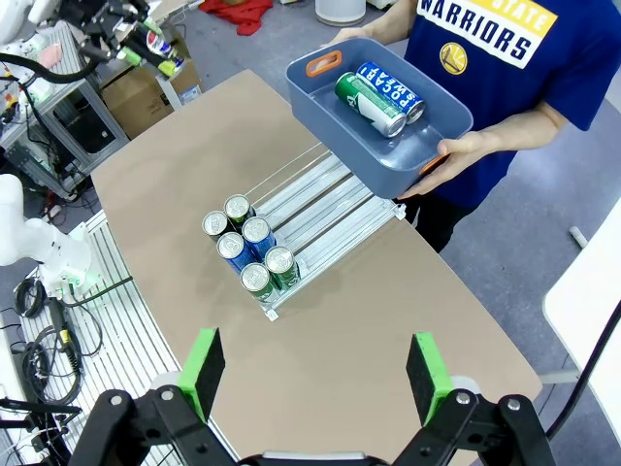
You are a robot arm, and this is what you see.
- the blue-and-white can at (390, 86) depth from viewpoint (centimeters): 54.6
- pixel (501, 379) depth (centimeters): 62.5
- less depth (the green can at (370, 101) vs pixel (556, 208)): green can at (370, 101)
